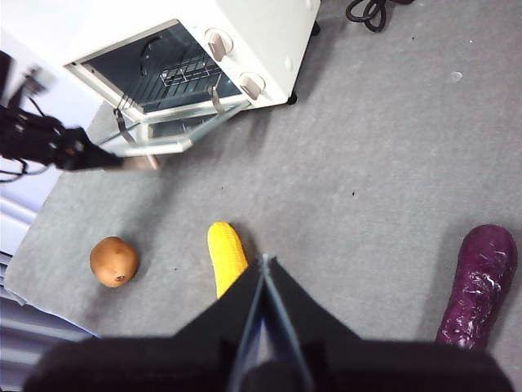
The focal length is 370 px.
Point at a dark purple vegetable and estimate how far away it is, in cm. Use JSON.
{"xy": [477, 287], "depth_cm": 28.5}
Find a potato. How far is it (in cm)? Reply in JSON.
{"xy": [113, 260], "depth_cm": 54.1}
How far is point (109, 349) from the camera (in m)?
0.055
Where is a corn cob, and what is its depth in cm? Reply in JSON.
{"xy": [226, 254], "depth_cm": 45.0}
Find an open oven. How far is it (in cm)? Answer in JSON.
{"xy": [245, 40], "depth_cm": 45.0}
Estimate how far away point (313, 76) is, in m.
0.571
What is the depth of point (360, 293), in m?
0.374
